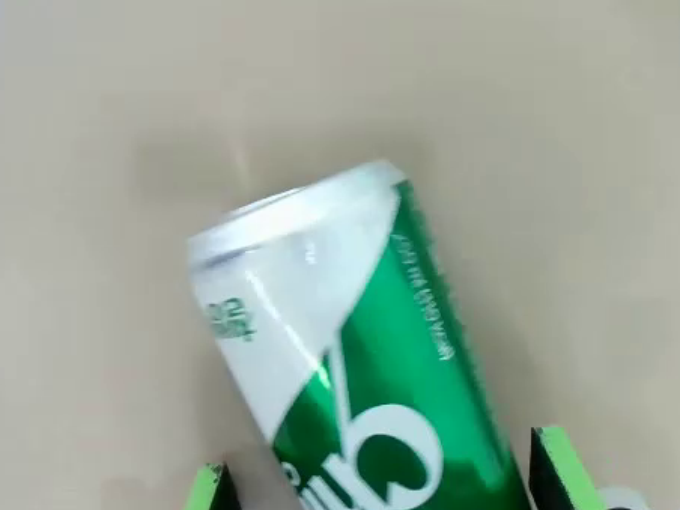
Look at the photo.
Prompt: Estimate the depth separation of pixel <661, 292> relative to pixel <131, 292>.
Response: Around 29 mm

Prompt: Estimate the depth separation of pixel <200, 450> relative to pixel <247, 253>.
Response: Around 41 mm

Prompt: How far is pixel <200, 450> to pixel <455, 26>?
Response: Around 135 mm

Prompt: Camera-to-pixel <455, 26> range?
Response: Around 142 mm

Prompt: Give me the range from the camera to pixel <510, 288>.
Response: Around 149 mm

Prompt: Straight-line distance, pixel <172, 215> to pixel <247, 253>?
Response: Around 45 mm

